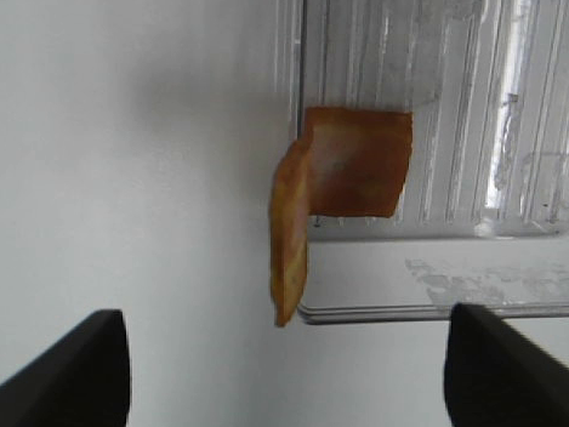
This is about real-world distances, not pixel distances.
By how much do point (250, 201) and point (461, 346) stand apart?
133mm

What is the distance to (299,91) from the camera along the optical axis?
22.1 centimetres

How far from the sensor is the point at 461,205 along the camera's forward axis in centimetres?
24.5

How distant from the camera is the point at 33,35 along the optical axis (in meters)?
0.20

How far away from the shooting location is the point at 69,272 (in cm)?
23.5

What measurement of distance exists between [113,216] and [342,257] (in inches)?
3.65

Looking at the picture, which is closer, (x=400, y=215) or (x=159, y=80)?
(x=159, y=80)

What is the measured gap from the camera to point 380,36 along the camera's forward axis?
0.713ft

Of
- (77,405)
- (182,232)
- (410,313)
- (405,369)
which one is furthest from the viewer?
(405,369)

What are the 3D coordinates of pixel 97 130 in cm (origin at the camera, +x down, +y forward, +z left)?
(-3.0, 21.7, 6.8)

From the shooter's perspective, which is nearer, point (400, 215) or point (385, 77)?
point (385, 77)

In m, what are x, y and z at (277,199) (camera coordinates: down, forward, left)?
(-0.003, 0.140, 0.002)

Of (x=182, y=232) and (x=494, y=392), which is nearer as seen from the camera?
(x=494, y=392)

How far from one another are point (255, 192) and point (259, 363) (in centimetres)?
7.7

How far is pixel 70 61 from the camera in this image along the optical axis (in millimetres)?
208

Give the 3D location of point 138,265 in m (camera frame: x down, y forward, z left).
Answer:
(0.020, 0.238, 0.057)

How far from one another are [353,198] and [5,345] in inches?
5.91

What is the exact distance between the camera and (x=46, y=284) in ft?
0.77

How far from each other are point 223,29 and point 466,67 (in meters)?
0.09

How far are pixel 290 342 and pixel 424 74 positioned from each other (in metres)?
0.12

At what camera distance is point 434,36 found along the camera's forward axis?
22.0cm

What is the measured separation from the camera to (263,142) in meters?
0.23

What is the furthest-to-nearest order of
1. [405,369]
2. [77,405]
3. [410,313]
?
[405,369], [410,313], [77,405]
